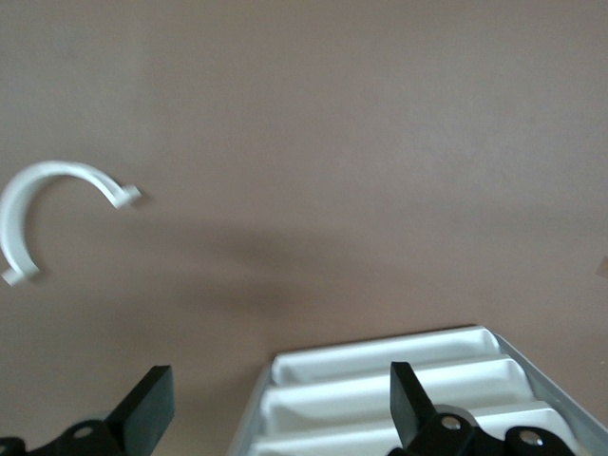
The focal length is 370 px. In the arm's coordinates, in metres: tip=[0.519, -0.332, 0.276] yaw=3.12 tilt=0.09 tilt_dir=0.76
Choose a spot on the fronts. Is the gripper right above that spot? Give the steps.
Fronts: at (364, 395)
Going straight down, the gripper lands at: (314, 247)
Offset right in the image ≈ 0.053 m
Offset up in the image ≈ -0.136 m
Image right, in the arm's axes = (cos(yaw), sin(yaw)) = (cos(3.12), sin(3.12)) = (-1.000, 0.022)
Image up, in the arm's axes = (-sin(yaw), cos(yaw)) = (-0.022, -1.000)
Move = offset right · image right + offset up · image up = 0.053 · (-1.000, 0.022) + (-0.136) · (-0.022, -1.000) = (-0.050, 0.137) m
Goal = tip + move = (0.519, -0.332) + (-0.050, 0.137) = (0.469, -0.195) m
Length of the move = √((-0.050)² + 0.137²) = 0.146 m
Lined up (within 0.02 m)? 0.146 ≥ 0.02, so no
